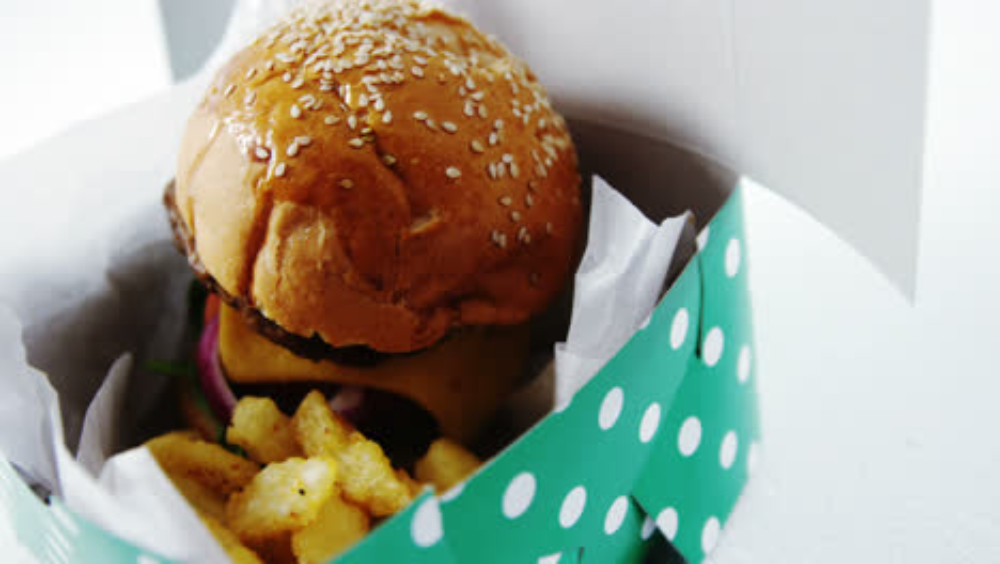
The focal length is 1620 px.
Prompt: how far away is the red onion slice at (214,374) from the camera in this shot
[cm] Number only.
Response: 45.2

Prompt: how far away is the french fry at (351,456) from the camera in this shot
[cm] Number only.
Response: 38.2

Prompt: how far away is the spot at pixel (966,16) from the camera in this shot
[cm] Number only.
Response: 59.0

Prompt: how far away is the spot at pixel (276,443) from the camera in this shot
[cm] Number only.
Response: 40.0

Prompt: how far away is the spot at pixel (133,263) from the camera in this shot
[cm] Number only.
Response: 48.1

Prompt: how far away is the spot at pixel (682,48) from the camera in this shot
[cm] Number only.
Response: 43.4

